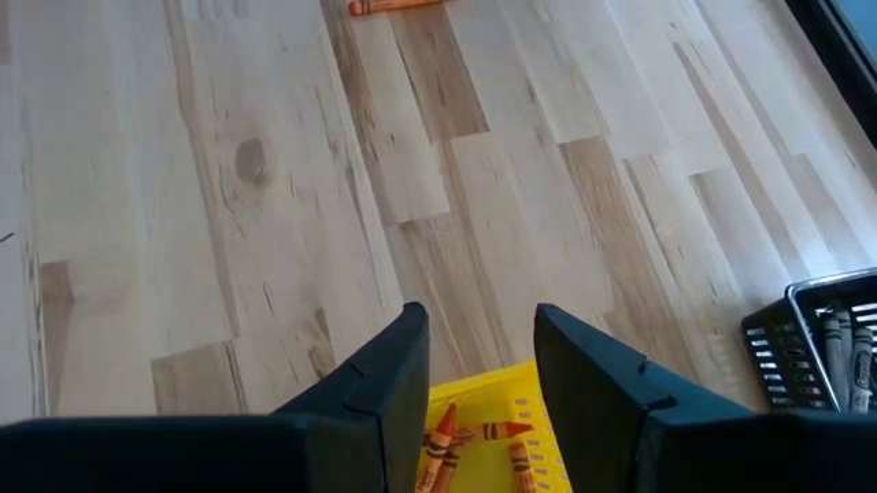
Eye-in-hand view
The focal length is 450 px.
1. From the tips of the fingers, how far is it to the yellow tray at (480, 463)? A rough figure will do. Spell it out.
Sixteen centimetres
